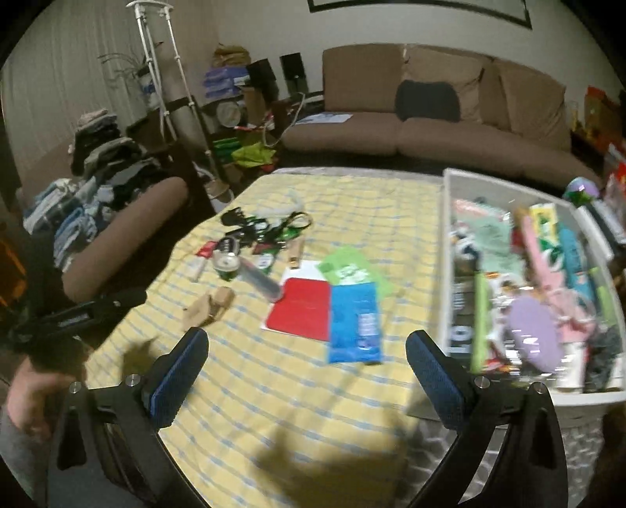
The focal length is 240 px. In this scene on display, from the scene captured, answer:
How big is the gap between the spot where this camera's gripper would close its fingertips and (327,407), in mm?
166

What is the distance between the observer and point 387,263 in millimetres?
354

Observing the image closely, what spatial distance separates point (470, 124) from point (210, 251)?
140.8cm

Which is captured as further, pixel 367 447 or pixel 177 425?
pixel 177 425

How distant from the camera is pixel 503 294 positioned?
0.666 feet

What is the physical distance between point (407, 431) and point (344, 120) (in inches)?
52.38

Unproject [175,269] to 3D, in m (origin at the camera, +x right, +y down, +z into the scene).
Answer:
(-0.278, 0.020, 0.454)

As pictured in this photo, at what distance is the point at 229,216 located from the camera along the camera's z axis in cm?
52.4

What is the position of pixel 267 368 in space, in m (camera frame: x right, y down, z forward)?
(-0.050, 0.138, 0.282)

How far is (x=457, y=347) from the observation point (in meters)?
0.17

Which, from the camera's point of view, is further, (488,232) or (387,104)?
(387,104)

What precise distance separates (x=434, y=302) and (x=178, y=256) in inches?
19.60

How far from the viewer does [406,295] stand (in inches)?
12.53

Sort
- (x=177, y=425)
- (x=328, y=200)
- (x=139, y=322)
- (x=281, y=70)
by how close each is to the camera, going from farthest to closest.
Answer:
(x=281, y=70) → (x=328, y=200) → (x=139, y=322) → (x=177, y=425)

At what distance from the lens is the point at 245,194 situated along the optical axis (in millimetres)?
650

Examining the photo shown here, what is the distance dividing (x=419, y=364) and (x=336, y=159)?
1.18 metres

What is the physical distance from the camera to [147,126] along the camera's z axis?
1.02m

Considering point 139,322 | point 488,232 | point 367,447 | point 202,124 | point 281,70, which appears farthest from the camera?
point 281,70

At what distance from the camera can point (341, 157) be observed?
1116 millimetres

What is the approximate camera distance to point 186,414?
9.42 inches

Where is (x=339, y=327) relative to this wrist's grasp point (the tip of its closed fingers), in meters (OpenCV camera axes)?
(0.041, 0.051, 0.170)

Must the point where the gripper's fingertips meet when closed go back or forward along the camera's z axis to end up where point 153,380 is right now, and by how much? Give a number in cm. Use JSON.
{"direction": "back", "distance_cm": 6.2}

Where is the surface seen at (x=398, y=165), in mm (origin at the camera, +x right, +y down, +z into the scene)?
(424, -435, 1005)

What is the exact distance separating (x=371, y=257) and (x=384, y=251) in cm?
2.4

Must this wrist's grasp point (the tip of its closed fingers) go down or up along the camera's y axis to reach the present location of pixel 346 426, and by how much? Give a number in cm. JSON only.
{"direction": "down", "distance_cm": 14.3}

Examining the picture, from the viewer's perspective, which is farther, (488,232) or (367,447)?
(488,232)

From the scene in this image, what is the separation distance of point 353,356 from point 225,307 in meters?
0.21
